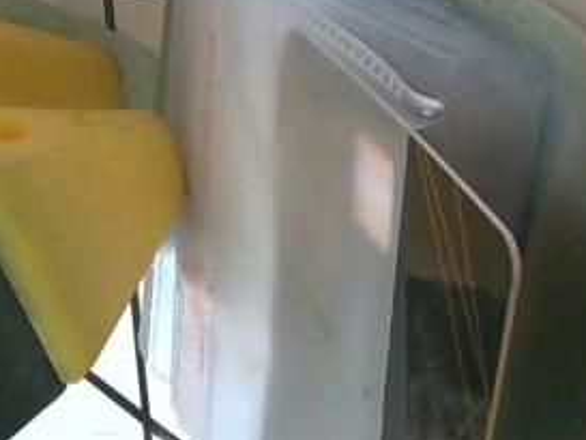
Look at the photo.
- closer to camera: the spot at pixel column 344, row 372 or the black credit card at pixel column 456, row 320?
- the black credit card at pixel column 456, row 320
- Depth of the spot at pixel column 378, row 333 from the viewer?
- 10.8 centimetres
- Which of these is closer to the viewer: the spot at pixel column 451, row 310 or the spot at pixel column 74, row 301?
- the spot at pixel column 451, row 310
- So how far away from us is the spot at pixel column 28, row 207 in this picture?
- 11.5 centimetres
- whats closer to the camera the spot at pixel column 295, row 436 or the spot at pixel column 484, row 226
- the spot at pixel column 484, row 226
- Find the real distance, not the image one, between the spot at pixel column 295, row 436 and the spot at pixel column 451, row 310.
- 4.5 centimetres
